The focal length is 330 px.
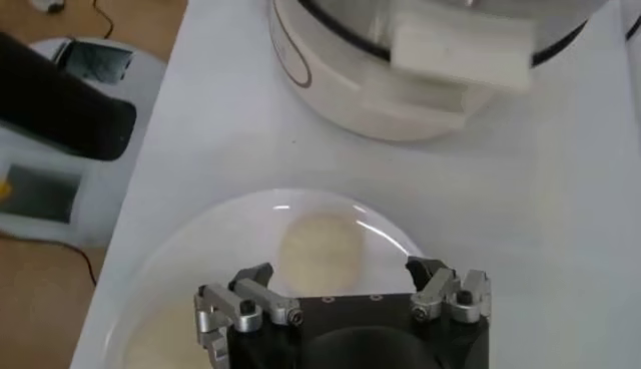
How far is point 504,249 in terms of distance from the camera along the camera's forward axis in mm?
346

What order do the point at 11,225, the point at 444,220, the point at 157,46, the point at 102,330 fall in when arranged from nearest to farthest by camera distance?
the point at 102,330 → the point at 444,220 → the point at 11,225 → the point at 157,46

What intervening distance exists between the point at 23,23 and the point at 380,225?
1.52 m

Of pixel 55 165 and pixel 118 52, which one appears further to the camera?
pixel 118 52

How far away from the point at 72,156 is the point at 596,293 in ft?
3.45

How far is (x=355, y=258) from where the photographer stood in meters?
0.32

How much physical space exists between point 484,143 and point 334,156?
0.17 metres

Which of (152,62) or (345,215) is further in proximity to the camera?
(152,62)

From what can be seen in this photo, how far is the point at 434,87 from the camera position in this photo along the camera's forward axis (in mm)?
226

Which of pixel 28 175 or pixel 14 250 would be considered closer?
pixel 28 175

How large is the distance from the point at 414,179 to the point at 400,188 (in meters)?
0.02

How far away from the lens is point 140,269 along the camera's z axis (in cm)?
30.3

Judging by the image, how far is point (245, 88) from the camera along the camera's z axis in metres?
0.36

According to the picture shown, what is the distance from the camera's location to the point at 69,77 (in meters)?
0.74

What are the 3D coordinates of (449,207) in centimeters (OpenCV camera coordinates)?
(13.3, 2.0, 35.3)

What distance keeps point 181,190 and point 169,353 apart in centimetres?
14.7

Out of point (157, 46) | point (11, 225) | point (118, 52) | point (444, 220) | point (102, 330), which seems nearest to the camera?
point (102, 330)

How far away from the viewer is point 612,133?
0.40 meters

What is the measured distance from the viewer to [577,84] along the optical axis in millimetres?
413

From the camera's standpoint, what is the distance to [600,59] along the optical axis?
42.6cm

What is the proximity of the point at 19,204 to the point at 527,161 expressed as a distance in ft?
3.52

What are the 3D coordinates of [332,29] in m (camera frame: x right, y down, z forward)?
(0.005, -0.109, 0.228)

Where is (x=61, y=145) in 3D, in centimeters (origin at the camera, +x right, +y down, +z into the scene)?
(-62.2, -10.0, 77.9)
